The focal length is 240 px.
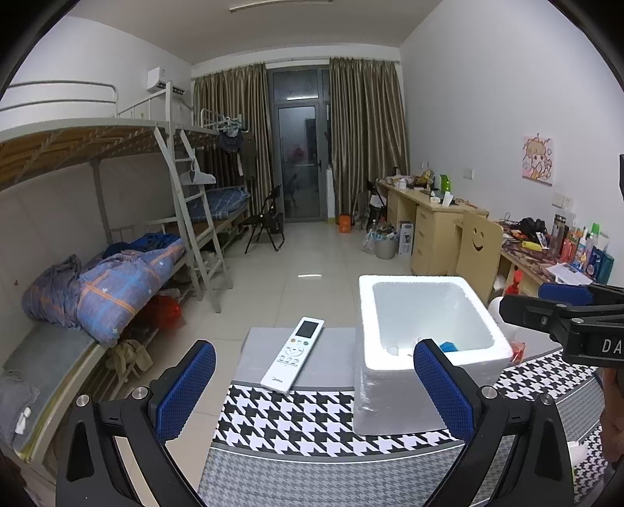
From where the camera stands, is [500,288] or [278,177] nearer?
[500,288]

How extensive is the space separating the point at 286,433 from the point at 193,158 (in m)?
1.959

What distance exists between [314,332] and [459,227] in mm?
1281

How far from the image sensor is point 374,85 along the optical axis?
109.45 inches

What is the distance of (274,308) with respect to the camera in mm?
1860

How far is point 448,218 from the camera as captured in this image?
63.32 inches

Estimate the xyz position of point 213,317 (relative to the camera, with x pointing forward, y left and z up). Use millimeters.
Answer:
(1752, 792, -361)

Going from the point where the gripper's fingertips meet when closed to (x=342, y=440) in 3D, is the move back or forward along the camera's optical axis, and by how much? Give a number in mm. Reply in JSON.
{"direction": "forward", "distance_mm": 144}

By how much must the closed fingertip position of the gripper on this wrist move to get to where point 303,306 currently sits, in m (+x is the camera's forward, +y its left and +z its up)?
(1.738, 0.080, -0.239)

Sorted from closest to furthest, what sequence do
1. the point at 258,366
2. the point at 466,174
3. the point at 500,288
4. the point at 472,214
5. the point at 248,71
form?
the point at 258,366, the point at 500,288, the point at 472,214, the point at 466,174, the point at 248,71

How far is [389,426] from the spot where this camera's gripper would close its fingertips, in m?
0.231

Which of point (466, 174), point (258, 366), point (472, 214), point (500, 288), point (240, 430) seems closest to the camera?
point (240, 430)

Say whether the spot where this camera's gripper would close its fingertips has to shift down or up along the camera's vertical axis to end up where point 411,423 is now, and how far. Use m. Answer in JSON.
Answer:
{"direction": "down", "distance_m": 0.164}

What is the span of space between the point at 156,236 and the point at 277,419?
5.674 ft

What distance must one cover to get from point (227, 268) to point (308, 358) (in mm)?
2315

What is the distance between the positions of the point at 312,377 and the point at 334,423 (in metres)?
0.097

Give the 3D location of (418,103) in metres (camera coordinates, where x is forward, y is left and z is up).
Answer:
(2.479, -1.447, 2.328)

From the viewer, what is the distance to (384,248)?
249.8 centimetres

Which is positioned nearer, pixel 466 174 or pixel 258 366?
pixel 258 366

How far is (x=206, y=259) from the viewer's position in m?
2.112

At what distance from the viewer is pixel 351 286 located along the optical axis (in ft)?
6.907

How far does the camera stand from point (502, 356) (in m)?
0.186

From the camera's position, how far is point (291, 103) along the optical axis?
3.122m

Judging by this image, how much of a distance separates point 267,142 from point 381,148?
174.9cm

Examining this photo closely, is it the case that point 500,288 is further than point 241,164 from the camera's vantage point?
No

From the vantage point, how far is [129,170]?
189.3cm

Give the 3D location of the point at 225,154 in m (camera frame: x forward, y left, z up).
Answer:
(3.266, 1.389, 1.836)
